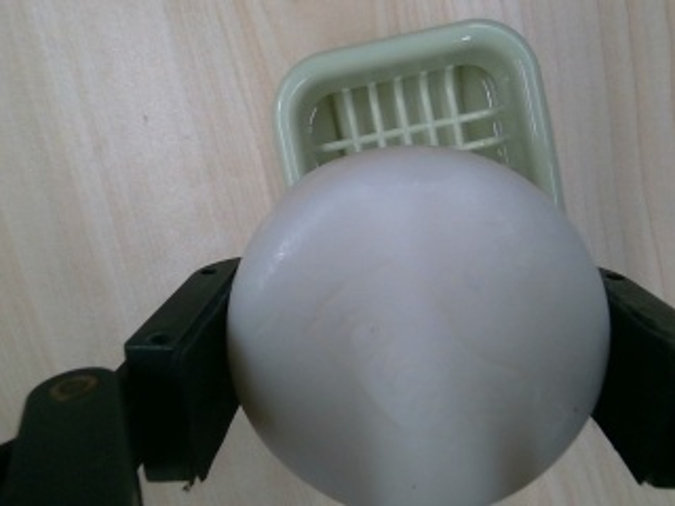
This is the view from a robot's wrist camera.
The z-distance from the camera to the point at (x=224, y=129) is 6.8 inches.
Seen from the camera, the point at (x=448, y=422) lies at a depth of 2.6 inches.
Going straight from the point at (x=621, y=351) to the point at (x=484, y=481) covers 1.2 inches.
The point at (x=24, y=289) lies at a distance from the point at (x=226, y=51) of about 4.8 inches.
Between the point at (x=621, y=351) and the point at (x=91, y=207), the one that comes first in depth is the point at (x=621, y=351).
Going straight from the point at (x=91, y=207) to the point at (x=224, y=129) covers 2.4 inches.
Between the point at (x=24, y=289) and the point at (x=484, y=481), the more distant from the lens is the point at (x=24, y=289).
From where the picture was taken, the point at (x=226, y=51) is about 6.7 inches away.
